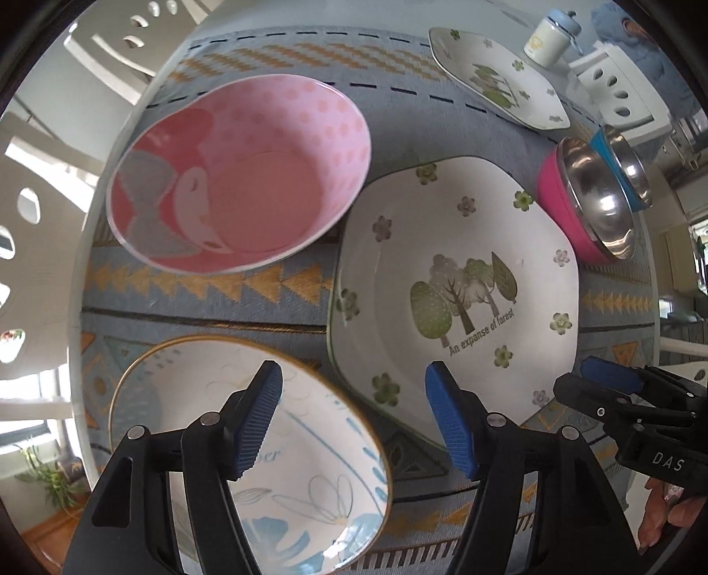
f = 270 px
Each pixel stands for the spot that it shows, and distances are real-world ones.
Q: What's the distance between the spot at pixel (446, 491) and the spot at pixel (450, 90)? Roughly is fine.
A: 15 in
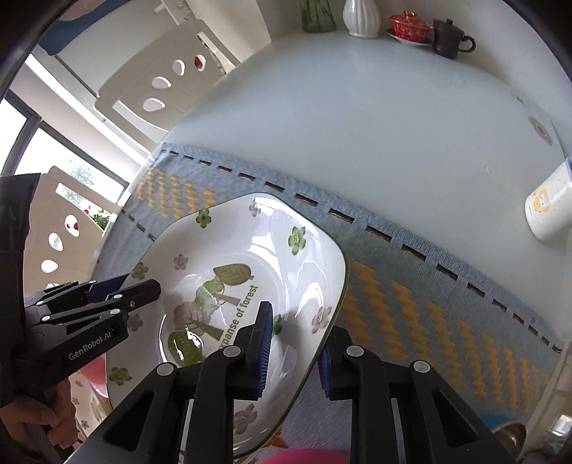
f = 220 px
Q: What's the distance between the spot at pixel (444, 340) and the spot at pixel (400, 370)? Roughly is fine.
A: 4 in
